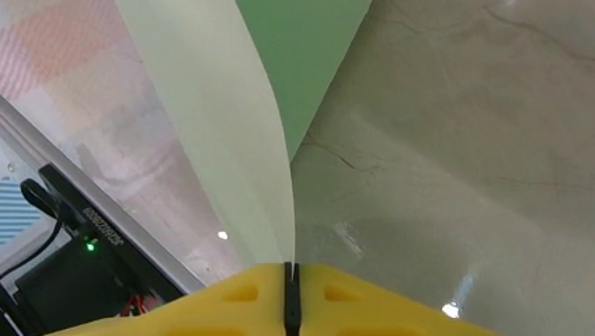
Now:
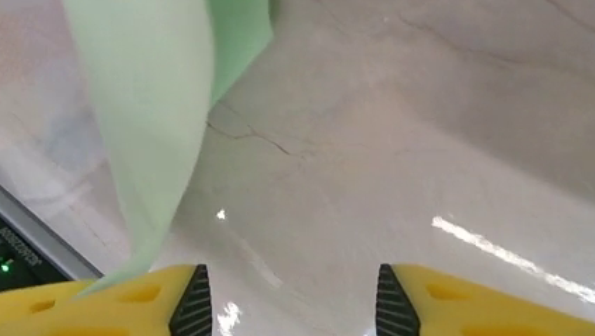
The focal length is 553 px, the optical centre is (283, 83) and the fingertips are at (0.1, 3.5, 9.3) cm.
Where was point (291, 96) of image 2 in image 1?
[353, 104]
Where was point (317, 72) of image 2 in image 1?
[383, 77]
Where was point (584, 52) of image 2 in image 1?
out of view
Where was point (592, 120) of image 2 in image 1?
out of view
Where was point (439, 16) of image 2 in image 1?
[548, 10]
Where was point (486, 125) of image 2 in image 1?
out of view
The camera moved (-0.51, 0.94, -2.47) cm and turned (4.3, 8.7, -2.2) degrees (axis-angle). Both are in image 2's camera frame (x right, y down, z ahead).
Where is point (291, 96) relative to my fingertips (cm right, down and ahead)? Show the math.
In image 1: (353, 104)
Lens distortion: small
Without the rotation = (353, 104) rotated by (-4.3, -8.7, 2.2) degrees = (267, 147)
Shift in y = 147 − 96 = 51 px
Pixels from centre = 147 − 83 = 64 px
Depth = (focal length × move down − pixels from centre × move ahead) / shift = (553 × 0.94 − 64 × (-2.47)) / 51 = (519.82 − (-158.08)) / 51 = 677.9 / 51 = 13.3 cm
Right of the camera = (x − centre x) × depth / focal length = (291 − 283) × 13.3 / 553 = 0.2 cm
Down from the camera = (y − centre y) × depth / focal length = (96 − 83) × 13.3 / 553 = 0.3 cm
From the fingertips = (right, down, depth) − fingertips = (0.2, 0.3, 13.3) − (0.1, 3.5, 9.3) = (0.1, -3.2, 4.0) cm
Between the fingers? no
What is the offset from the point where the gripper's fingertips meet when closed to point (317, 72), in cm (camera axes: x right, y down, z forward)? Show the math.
In image 1: (383, 77)
Lens distortion: small
Without the rotation = (383, 77) rotated by (-4.3, -8.7, 2.2) degrees = (297, 121)
Shift in y = 121 − 72 = 49 px
Pixels from centre = 121 − 83 = 38 px
Depth = (focal length × move down − pixels from centre × move ahead) / shift = (553 × 0.94 − 38 × (-2.47)) / 49 = (519.82 − (-93.86)) / 49 = 613.68 / 49 = 12.5 cm
Right of the camera = (x − centre x) × depth / focal length = (317 − 283) × 12.5 / 553 = 0.8 cm
Down from the camera = (y − centre y) × depth / focal length = (72 − 83) × 12.5 / 553 = -0.2 cm
From the fingertips = (right, down, depth) − fingertips = (0.8, -0.2, 12.5) − (0.1, 3.5, 9.3) = (0.7, -3.7, 3.2) cm
Between the fingers? no
